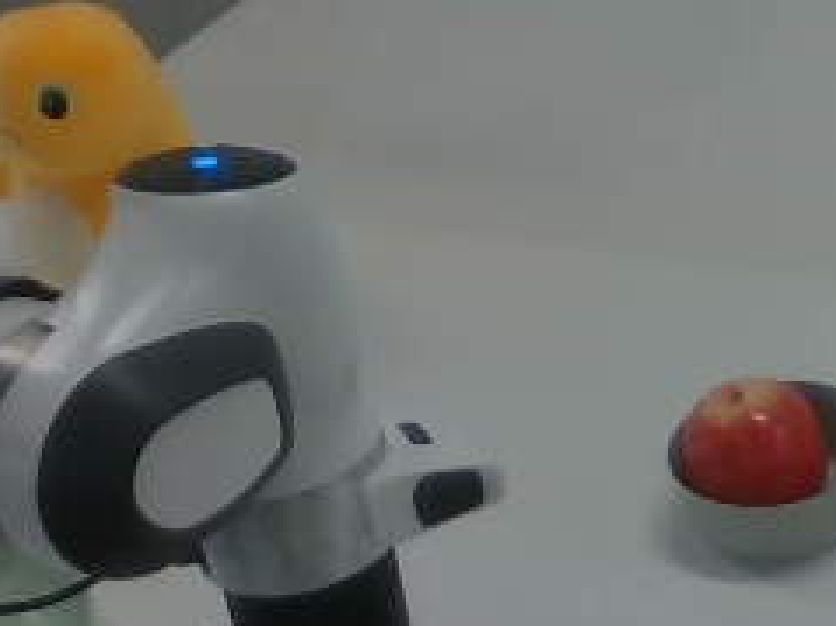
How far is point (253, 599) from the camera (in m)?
0.889
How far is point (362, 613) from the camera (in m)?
0.893
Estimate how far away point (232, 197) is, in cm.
79.3
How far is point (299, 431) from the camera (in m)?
0.839
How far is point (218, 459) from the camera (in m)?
0.781
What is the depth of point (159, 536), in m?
0.769
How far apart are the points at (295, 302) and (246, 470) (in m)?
0.070
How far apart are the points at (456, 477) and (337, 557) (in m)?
0.061
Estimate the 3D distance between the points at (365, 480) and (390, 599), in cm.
6.7
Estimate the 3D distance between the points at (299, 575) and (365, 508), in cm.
3.8
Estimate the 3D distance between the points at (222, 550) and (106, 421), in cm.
13.0
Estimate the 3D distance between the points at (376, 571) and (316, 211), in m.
0.161
